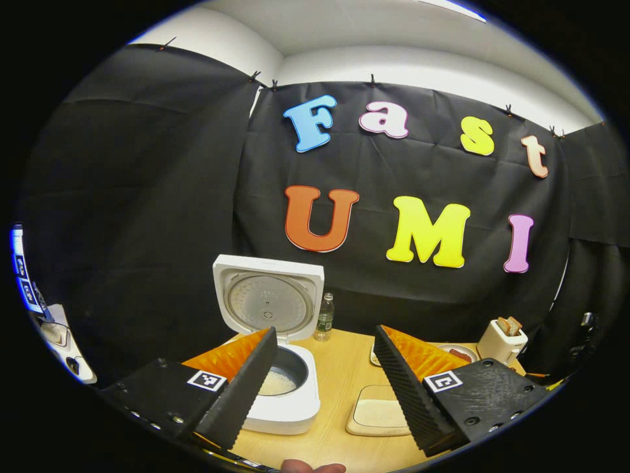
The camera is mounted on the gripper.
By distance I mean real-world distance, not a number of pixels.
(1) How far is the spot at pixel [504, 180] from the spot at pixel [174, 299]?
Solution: 1578 mm
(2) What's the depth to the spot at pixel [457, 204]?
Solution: 713 mm
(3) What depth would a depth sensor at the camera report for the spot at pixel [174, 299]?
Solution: 733 mm
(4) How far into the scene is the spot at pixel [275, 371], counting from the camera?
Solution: 456 mm
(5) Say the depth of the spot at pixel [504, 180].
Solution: 600 mm
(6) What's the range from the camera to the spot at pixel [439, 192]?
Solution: 747 mm
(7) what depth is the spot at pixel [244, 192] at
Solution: 981 mm
